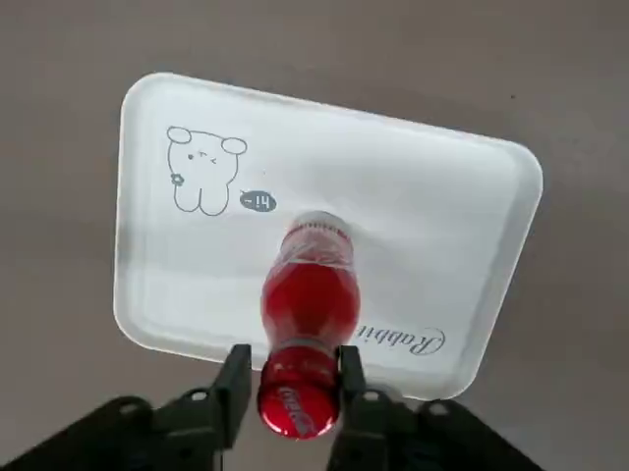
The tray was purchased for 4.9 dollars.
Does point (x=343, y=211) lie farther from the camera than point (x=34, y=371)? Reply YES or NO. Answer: NO
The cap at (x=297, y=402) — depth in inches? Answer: approx. 4.8 inches
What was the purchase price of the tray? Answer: 4.9 dollars
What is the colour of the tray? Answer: The tray is white.
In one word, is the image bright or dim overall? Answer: Dim
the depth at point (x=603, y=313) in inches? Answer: approx. 12.3 inches
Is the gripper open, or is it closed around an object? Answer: Closed around an object
